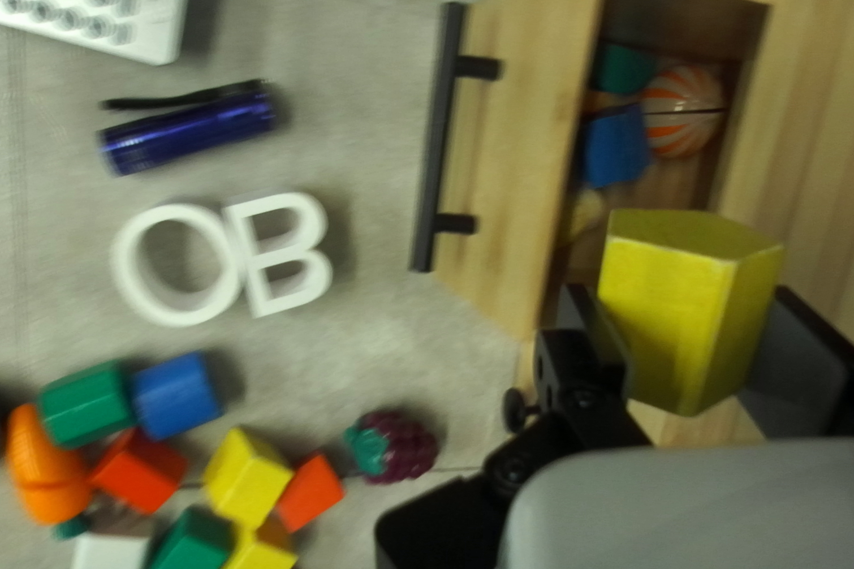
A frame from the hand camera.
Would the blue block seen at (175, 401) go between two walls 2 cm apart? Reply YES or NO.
NO
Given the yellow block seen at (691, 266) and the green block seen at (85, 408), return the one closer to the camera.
yellow block
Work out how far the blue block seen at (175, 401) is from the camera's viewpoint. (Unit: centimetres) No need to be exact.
35
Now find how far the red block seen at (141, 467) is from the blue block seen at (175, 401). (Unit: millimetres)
43
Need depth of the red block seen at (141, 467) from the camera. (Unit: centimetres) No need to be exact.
35
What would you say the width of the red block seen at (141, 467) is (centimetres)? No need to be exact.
5
